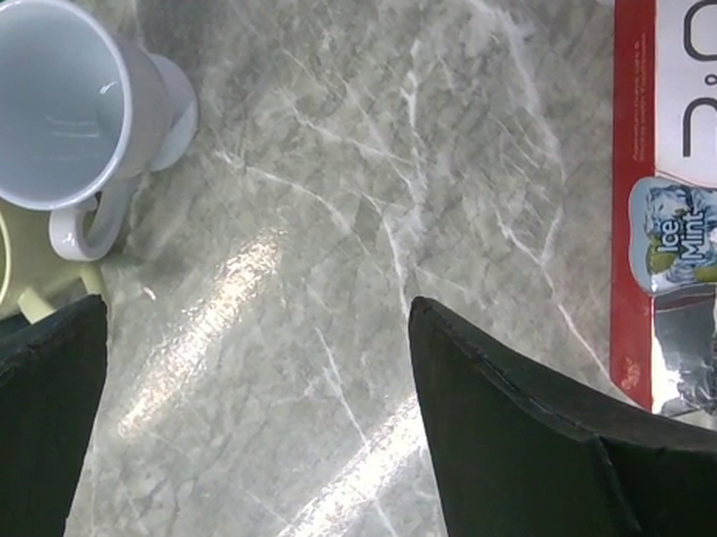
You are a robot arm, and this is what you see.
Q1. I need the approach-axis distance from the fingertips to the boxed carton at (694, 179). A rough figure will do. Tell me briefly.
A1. About 9 cm, forward only.

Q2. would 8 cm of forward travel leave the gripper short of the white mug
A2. yes

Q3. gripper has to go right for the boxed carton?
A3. yes

